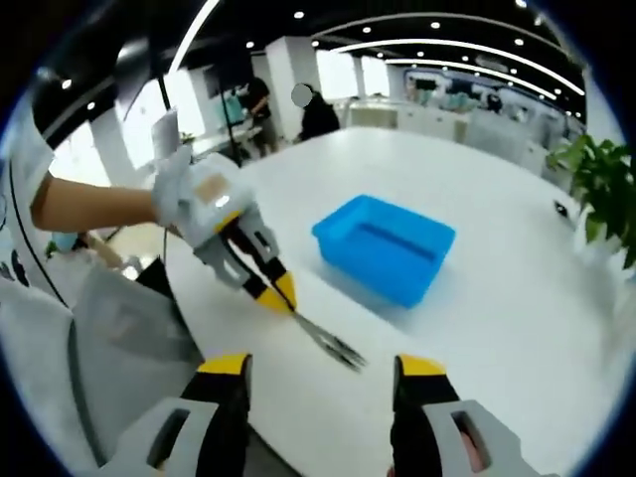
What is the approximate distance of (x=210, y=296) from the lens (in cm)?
29.6

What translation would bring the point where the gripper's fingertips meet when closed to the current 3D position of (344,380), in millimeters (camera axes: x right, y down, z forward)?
(20, 68, 64)

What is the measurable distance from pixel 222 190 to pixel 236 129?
2431 millimetres

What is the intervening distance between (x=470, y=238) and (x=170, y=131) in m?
1.001

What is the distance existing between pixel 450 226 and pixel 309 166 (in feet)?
1.526

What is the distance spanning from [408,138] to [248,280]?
0.950 metres

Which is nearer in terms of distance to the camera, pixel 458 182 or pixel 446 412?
pixel 446 412

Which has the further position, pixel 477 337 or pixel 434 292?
pixel 434 292

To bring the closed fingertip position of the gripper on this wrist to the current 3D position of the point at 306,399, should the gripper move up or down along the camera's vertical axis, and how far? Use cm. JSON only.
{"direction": "down", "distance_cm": 8.7}

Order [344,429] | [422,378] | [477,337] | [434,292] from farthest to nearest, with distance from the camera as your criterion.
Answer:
[434,292]
[477,337]
[344,429]
[422,378]

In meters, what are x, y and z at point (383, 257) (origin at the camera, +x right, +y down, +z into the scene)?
(0.092, 0.006, 0.302)

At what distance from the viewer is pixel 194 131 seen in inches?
126.60

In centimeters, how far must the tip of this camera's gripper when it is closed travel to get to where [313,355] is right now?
10.3

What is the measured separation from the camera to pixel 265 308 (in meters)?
0.270

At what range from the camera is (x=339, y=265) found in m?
0.301

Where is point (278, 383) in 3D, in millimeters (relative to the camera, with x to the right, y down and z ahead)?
(-45, 139, 194)

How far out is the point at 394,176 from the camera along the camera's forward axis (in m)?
0.509

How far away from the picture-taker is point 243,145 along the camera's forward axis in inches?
80.10

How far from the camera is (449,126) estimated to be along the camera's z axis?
1.790m

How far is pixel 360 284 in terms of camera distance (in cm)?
27.8

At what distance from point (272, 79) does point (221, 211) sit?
184.51 inches

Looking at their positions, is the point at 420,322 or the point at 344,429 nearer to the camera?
the point at 344,429

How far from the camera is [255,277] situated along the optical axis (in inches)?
8.78

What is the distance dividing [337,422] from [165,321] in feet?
0.963

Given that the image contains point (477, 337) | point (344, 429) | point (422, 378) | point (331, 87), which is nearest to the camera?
point (422, 378)

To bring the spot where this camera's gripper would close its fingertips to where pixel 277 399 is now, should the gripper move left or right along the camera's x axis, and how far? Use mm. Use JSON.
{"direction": "left", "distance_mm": 49}

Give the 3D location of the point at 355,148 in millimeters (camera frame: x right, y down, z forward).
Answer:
(132, -405, 731)
